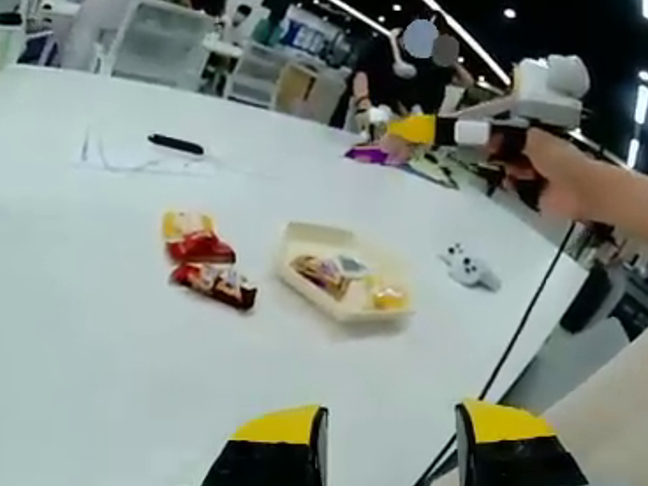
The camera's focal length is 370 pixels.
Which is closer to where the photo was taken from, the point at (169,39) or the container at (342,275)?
The container at (342,275)
